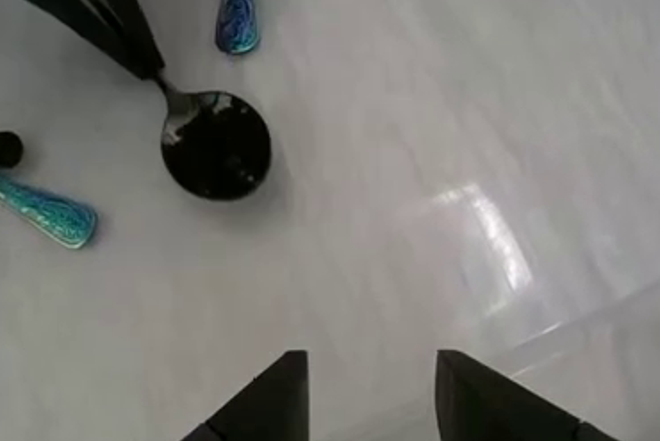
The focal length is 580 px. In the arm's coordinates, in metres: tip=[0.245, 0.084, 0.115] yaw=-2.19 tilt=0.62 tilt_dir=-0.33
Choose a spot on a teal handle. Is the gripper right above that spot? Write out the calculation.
Teal handle: pixel (65, 218)
Spot straight below the gripper: (410, 394)
Error right in the image ~ -0.148 m
Error up in the image ~ 0.075 m
Image right, in the arm's axes = (cos(yaw), sin(yaw)) = (cos(-2.19), sin(-2.19)) = (-0.580, -0.814)
Image up, in the arm's axes = (-sin(yaw), cos(yaw)) = (0.814, -0.580)
Move = error right * image right + error up * image up = -0.148 * (-0.580, -0.814) + 0.075 * (0.814, -0.580) = (0.147, 0.077) m
Target = tip + move = (0.245, 0.084) + (0.147, 0.077) = (0.392, 0.161) m
Length of the move = sqrt(0.147**2 + 0.077**2) = 0.166 m
Lined up (within 0.02 m)? 0.166 >= 0.02, so no
